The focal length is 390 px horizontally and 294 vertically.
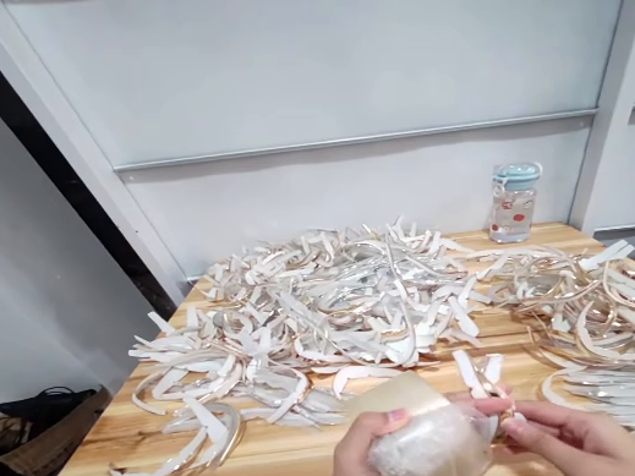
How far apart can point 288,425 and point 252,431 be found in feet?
0.12

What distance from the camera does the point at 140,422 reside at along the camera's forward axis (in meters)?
0.40

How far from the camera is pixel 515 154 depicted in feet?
2.59

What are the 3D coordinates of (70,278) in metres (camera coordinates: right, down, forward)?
(-0.725, 0.181, 1.296)

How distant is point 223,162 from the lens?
2.748 feet

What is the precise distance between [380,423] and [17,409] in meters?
1.50

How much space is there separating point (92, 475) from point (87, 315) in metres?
1.06

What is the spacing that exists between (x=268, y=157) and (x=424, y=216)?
0.34m

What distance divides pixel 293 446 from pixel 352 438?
0.18 meters

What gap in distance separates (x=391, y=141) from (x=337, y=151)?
4.22 inches

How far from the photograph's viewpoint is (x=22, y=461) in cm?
97.0

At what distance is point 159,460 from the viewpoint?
0.34 metres

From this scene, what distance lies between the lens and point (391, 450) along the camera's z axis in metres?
0.18

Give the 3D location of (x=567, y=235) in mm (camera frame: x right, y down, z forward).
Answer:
(515, -14, 757)

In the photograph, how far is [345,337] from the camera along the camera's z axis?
17.92 inches

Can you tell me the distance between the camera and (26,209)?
4.226ft

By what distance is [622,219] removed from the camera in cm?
77.3

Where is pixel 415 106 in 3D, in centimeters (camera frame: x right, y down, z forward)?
(18.5, -30.5, 78.8)
